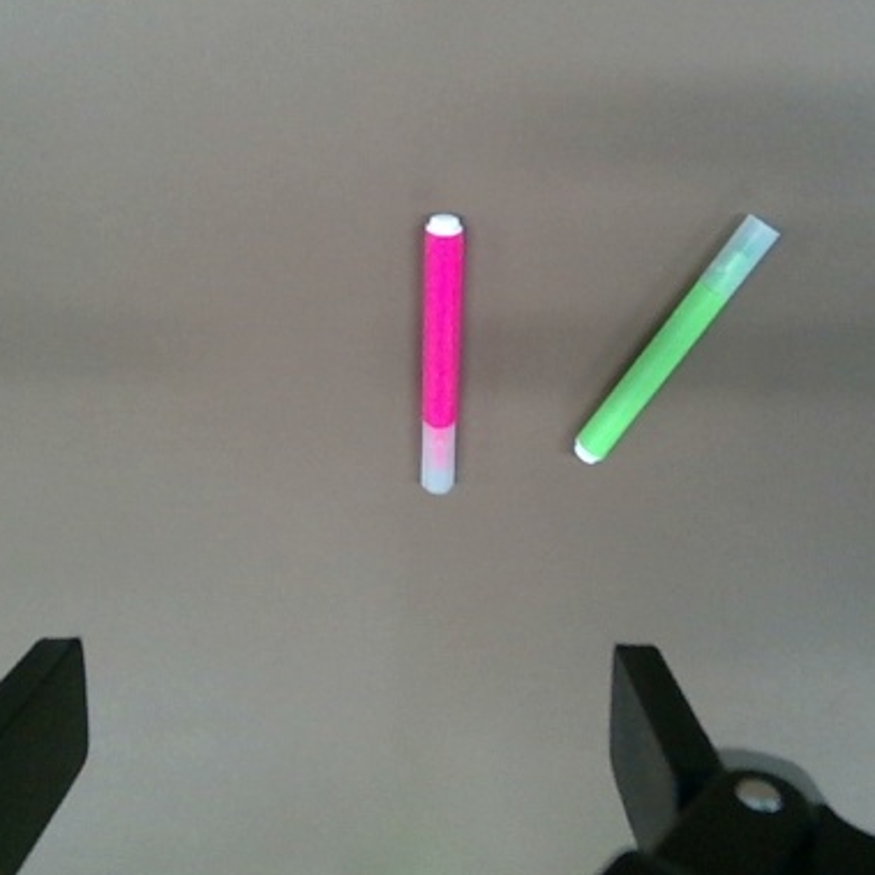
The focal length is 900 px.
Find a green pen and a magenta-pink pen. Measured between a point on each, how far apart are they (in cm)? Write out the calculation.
Green pen: at (675, 347), depth ≈ 38.9 cm
Magenta-pink pen: at (444, 356), depth ≈ 39.2 cm
Gap in the image plane ≈ 10.0 cm
Depth gap = 39.2 - 38.9 = 0.3 cm
Straight-line distance = √(gap in the image plane² + depth gap²) = √(10.0² + 0.3²) = 10.0 cm
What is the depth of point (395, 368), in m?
0.408
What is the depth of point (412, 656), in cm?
47.9
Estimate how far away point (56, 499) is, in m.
0.441
